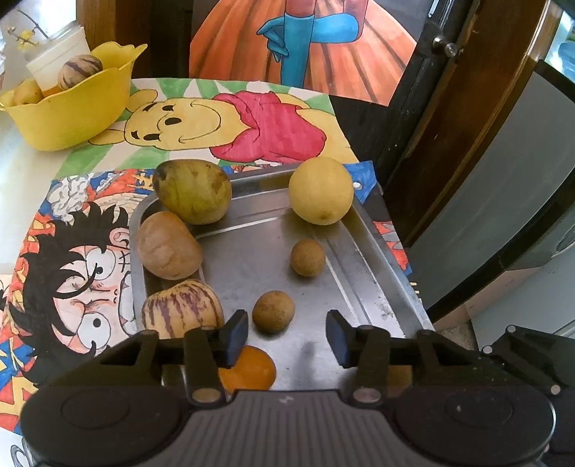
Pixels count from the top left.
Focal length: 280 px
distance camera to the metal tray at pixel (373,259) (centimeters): 22.3
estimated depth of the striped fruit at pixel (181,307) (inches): 5.2
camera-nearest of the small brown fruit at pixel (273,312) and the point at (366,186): small brown fruit at pixel (273,312)
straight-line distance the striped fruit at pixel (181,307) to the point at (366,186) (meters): 0.225
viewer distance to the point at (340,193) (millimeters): 212
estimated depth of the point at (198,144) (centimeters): 29.8
